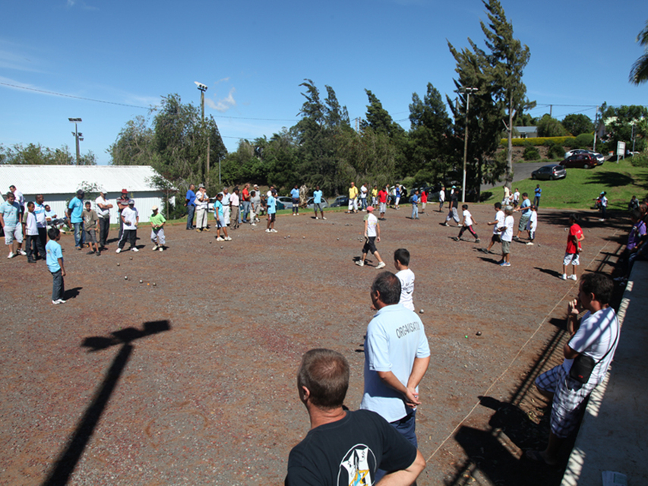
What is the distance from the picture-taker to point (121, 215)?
1391 centimetres

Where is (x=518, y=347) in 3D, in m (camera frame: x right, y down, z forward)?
(3.34, 1.79, 7.30)

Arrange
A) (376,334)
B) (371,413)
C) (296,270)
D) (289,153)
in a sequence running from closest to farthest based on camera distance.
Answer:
(371,413) < (376,334) < (296,270) < (289,153)

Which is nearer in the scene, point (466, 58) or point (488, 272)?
point (488, 272)

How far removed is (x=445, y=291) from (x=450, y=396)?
535 cm

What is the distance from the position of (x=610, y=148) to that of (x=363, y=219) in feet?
161

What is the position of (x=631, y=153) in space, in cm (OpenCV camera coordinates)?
(3822, -1119, 5276)

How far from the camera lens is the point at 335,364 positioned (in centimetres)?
213

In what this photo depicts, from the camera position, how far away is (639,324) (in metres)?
7.40

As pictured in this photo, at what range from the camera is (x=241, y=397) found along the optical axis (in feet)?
17.7

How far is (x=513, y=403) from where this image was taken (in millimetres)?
5504

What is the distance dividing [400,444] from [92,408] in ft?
14.4

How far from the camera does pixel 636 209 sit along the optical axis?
36.2 ft

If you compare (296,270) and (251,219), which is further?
(251,219)

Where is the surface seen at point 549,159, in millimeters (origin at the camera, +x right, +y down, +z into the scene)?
(30969, -11528, 58377)

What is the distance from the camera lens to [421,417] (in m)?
5.08

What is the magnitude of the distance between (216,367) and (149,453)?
6.30 ft

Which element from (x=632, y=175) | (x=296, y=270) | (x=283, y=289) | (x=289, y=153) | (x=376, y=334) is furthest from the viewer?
(x=289, y=153)

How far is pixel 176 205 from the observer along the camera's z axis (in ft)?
131

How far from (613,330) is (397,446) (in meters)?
2.76

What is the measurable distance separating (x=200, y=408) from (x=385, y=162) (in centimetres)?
4409

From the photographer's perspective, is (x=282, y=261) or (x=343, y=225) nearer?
(x=282, y=261)

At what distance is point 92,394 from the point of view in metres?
5.39
